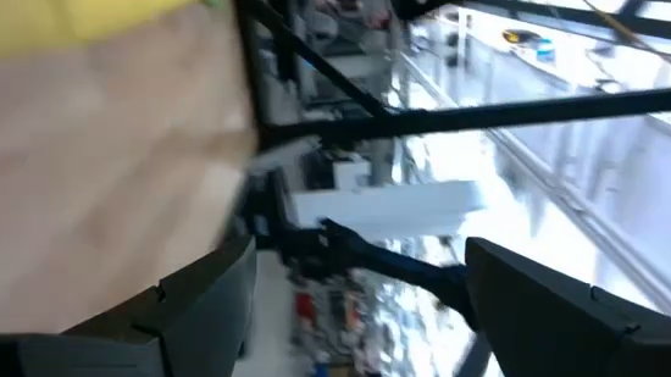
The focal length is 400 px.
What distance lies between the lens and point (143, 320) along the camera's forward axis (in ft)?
0.201

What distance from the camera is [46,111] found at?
0.184m

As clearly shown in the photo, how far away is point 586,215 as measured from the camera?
130.30 inches

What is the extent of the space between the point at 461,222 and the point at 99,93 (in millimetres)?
3851

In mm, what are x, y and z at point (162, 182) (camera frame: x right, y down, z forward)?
(-135, -5, 305)

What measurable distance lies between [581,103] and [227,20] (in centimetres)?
58.5

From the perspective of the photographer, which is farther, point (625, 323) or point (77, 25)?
point (77, 25)

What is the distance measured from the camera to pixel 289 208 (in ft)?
2.737

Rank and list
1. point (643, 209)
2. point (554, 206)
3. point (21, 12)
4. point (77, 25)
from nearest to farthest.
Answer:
point (21, 12), point (77, 25), point (643, 209), point (554, 206)

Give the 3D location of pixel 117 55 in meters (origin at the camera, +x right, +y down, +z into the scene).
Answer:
(-0.142, -0.087, 0.252)

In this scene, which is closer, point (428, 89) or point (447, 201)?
point (447, 201)

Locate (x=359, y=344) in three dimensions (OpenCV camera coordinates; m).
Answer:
(0.266, 1.763, 4.478)

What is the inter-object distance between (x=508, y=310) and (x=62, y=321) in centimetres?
19.8

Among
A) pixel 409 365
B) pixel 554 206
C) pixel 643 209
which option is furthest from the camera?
pixel 409 365

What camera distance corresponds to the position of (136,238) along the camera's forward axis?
0.842ft

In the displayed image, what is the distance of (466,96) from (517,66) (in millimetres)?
624

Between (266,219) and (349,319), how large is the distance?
13.123 ft

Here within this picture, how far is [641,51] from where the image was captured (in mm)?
3100

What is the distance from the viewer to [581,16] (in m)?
3.479

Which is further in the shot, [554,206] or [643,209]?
[554,206]

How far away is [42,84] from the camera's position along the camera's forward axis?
18.3 cm

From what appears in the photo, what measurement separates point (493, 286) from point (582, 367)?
27 millimetres

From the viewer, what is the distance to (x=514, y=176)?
398.9cm
